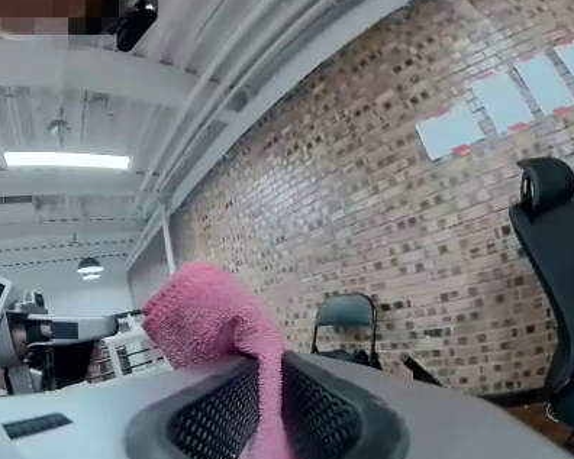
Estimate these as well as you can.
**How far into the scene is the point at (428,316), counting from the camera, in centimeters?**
It's 102 cm away.

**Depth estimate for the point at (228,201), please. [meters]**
Around 2.20 m.

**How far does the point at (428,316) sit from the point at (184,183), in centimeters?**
Somewhere around 312 cm.

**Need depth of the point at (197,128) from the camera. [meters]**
Its depth is about 2.02 m.

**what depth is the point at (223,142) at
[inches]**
88 in.

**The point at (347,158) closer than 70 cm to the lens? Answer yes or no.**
No

